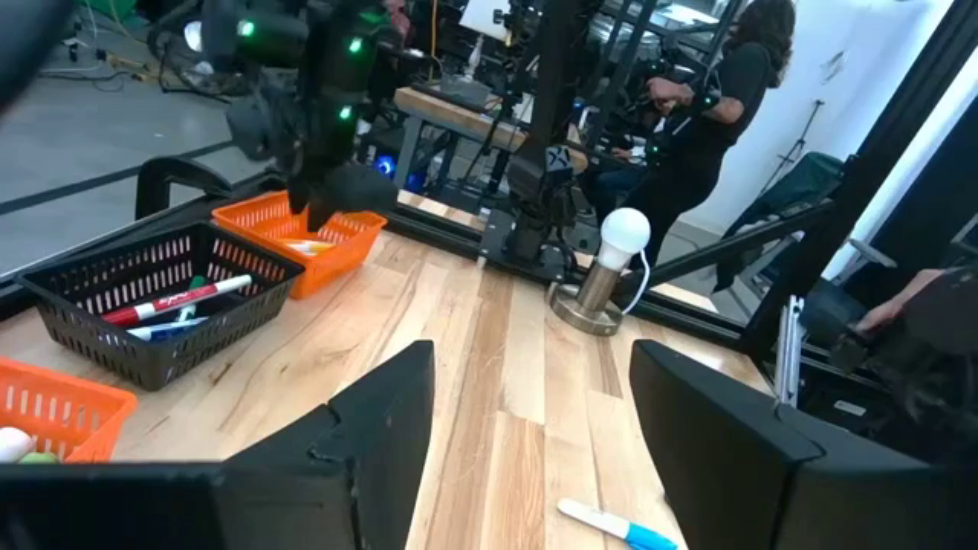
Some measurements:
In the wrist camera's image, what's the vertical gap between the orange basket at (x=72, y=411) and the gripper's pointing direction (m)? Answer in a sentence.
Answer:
In the tool frame, the up-or-down offset from the tool line to the orange basket at (x=72, y=411) is 0.098 m down.
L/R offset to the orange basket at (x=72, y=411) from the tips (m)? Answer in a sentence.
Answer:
The horizontal offset in the image from the tool tip to the orange basket at (x=72, y=411) is 0.232 m left.
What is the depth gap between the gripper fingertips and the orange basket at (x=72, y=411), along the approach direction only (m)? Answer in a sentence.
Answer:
In the gripper's forward direction, the gap from the tips to the orange basket at (x=72, y=411) measures 0.121 m.
